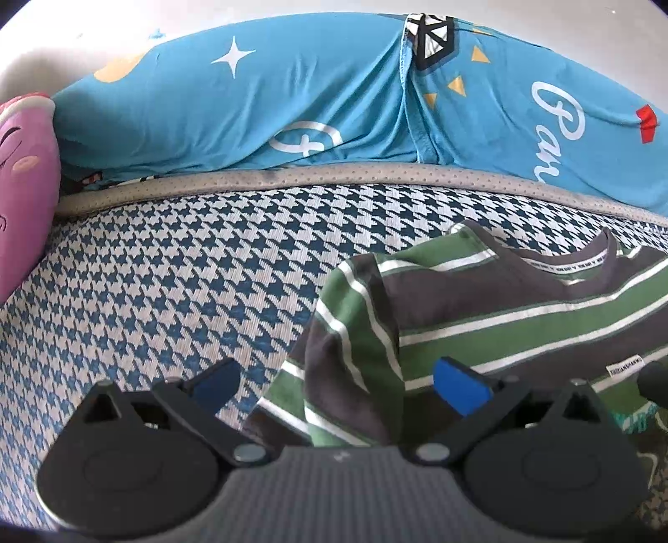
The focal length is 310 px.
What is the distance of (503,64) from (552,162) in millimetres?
127

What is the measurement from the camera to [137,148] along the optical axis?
11.86 inches

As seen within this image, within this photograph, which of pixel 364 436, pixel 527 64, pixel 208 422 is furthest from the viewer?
pixel 527 64

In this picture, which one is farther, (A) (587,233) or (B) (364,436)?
(A) (587,233)

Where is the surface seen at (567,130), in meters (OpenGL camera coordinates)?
(0.258, 0.179, -0.250)

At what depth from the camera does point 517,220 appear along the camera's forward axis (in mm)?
261

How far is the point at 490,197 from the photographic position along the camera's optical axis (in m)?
0.29

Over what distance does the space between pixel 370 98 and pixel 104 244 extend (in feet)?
1.04

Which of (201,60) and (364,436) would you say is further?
(201,60)

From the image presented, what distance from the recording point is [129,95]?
0.26m

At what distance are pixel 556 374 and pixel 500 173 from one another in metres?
0.23

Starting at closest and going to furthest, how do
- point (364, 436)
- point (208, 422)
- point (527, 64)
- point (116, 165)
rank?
point (208, 422) → point (364, 436) → point (527, 64) → point (116, 165)

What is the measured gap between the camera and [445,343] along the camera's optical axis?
192mm

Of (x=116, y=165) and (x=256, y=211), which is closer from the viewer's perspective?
(x=256, y=211)

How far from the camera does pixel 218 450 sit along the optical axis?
0.06m

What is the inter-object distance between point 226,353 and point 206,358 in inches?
0.61

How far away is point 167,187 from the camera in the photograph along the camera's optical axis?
30.3cm

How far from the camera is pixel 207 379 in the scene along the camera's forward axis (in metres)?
0.11

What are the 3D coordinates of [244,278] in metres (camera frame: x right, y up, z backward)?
(-0.075, 0.007, -0.233)

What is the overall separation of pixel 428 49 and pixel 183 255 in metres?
0.30

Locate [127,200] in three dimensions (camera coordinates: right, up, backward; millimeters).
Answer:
(-252, 103, -295)

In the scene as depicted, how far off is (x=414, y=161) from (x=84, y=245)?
376 mm

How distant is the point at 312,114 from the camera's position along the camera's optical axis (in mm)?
278
